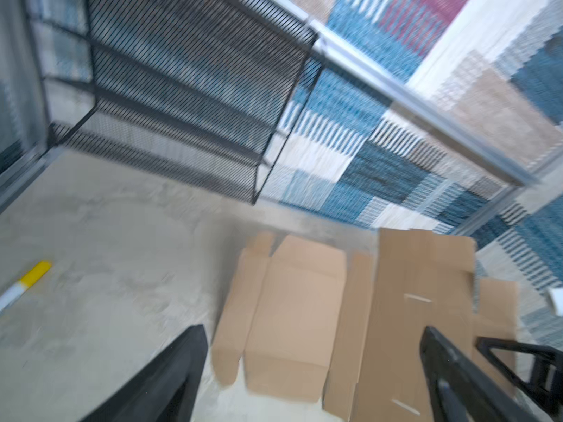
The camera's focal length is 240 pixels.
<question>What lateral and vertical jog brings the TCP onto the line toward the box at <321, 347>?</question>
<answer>Right: 0.5 in and down: 10.6 in.</answer>
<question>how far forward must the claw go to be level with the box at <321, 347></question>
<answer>6.9 in.</answer>
